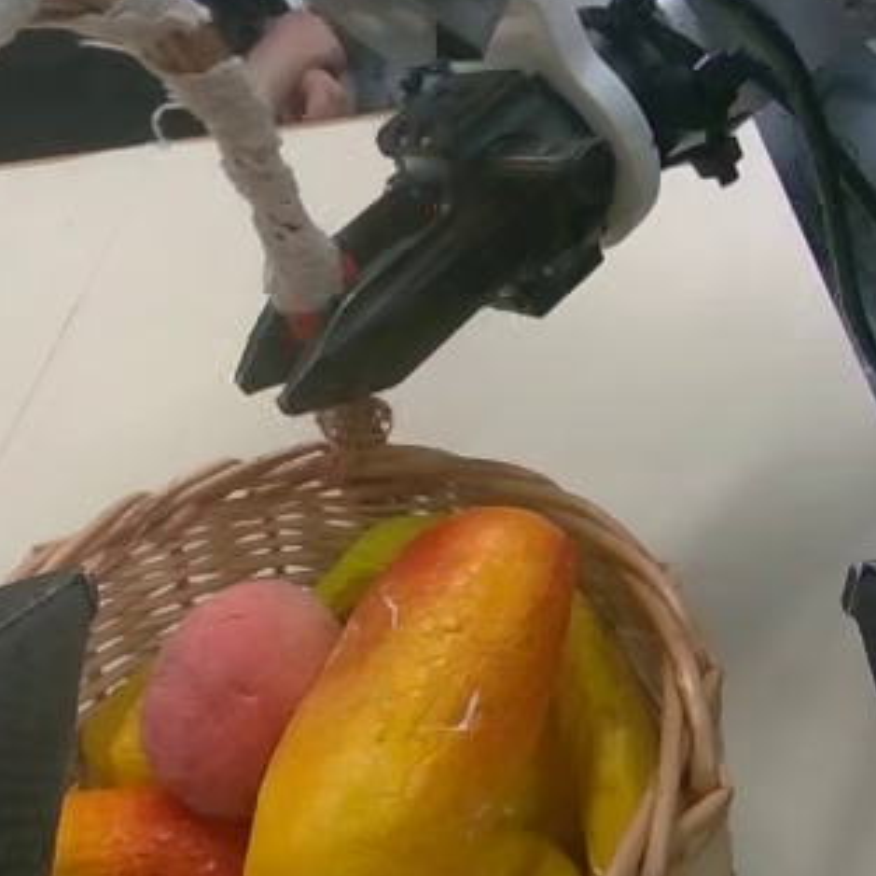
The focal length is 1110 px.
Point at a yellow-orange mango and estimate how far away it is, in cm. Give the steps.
Pixel: (407, 757)
Opposite edges: (315, 689), (525, 808)
Span in pixels = √((525 - 315)² + (808 - 689)²) = 241 px
Actual span ≈ 5.3 cm
Depth = focal length · actual span / span in pixels = 1110 · 5.3 / 241 = 24.4 cm
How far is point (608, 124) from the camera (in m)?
0.261
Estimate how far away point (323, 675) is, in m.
0.260
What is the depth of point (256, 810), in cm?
26.6
